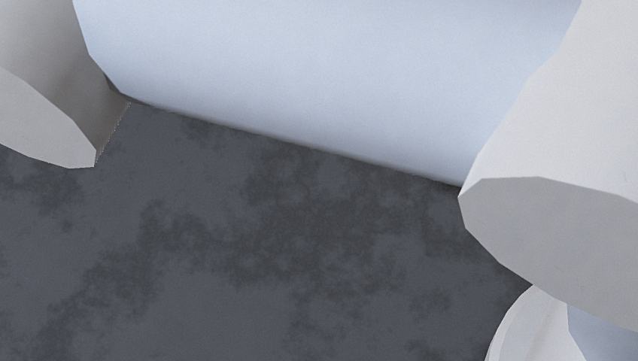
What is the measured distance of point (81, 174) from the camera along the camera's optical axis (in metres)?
0.64

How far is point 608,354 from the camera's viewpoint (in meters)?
0.43

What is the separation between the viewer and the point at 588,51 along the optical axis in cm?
30.5

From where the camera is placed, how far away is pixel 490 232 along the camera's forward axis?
1.106 feet

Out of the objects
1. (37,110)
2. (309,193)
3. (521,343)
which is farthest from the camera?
(309,193)

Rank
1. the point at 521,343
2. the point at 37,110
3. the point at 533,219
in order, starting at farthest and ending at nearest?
1. the point at 521,343
2. the point at 37,110
3. the point at 533,219

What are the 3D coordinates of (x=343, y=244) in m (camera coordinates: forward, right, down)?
(0.627, 0.012, 0.031)

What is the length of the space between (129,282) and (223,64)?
0.29 metres

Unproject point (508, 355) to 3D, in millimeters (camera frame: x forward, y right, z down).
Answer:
(571, 83, 77)

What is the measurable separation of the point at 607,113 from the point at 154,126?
15.19 inches

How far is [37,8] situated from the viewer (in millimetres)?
364

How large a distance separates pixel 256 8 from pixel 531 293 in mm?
279

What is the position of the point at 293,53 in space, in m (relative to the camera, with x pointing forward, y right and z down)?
(0.342, -0.007, -0.033)

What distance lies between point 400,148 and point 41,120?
11.4 cm

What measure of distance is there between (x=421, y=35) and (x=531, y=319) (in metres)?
0.28

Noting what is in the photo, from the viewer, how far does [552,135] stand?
11.68 inches

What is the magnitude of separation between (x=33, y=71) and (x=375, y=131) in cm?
9.8

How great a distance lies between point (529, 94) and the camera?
1.026 feet

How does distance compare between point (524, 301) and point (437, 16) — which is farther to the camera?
point (524, 301)

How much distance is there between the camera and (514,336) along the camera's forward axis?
0.57 m

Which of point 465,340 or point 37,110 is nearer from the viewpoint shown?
point 37,110

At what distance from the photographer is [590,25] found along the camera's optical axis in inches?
12.19
